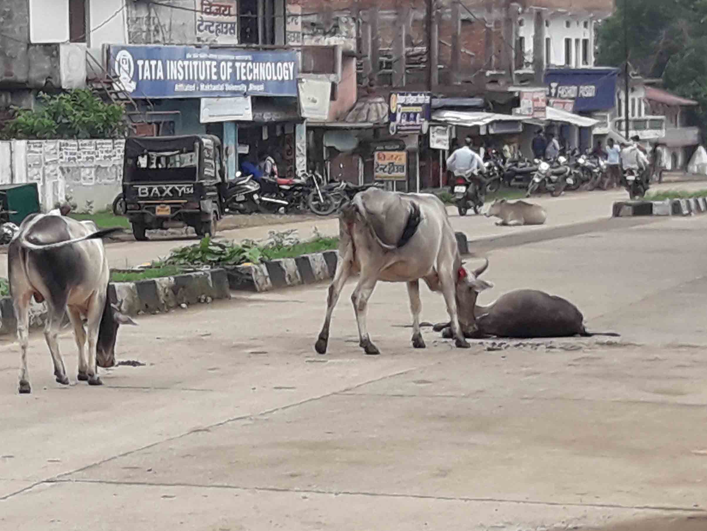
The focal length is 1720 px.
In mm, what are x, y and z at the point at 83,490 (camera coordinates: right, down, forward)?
(-1242, 1036, 7909)

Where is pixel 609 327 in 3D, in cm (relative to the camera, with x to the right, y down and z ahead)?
(223, 54, 1517)

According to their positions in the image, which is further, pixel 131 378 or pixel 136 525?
pixel 131 378

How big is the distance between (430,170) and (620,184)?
7.18 m

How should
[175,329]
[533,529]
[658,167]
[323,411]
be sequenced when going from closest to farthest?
[533,529]
[323,411]
[175,329]
[658,167]

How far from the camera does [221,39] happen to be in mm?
45717

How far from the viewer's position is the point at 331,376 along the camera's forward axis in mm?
11993

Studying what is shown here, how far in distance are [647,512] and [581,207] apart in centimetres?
3497

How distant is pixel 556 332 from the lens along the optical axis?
14323 millimetres

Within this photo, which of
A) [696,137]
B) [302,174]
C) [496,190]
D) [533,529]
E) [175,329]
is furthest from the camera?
[696,137]

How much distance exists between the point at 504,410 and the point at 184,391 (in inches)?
87.4

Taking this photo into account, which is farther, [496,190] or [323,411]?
[496,190]

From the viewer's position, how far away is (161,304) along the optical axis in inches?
684

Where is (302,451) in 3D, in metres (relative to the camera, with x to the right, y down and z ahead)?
(-0.26, 0.96, 8.89)

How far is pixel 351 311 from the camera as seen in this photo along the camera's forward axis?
55.4 ft

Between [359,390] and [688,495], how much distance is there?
3775 millimetres

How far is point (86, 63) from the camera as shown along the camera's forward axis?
1595 inches

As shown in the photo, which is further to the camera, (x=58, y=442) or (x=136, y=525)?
(x=58, y=442)

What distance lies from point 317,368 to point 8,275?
2378 millimetres

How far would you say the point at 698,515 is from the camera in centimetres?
737

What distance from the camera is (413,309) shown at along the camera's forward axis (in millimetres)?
13830

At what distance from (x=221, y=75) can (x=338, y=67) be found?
8064mm

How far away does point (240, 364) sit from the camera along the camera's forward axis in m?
12.8
